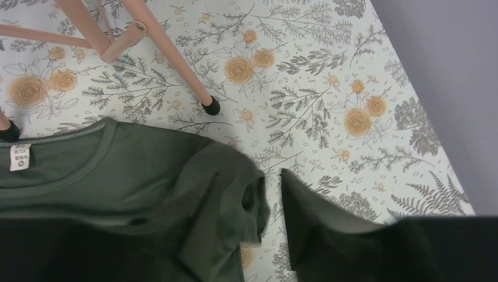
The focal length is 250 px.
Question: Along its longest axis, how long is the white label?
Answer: ~2.9 cm

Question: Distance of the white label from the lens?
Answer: ~28.9 cm

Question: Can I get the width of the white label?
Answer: ~2.1 cm

